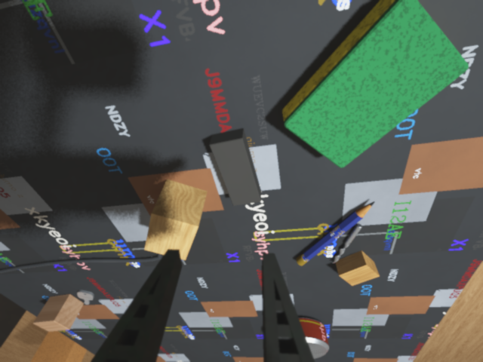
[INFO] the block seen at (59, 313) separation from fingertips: 402 millimeters
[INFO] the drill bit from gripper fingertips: 206 millimeters
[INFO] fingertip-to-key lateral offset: 233 millimeters to the left
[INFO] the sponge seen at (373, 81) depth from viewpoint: 144 millimeters
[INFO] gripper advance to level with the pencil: 120 millimeters
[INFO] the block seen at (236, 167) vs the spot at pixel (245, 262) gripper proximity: the block seen at (236, 167)
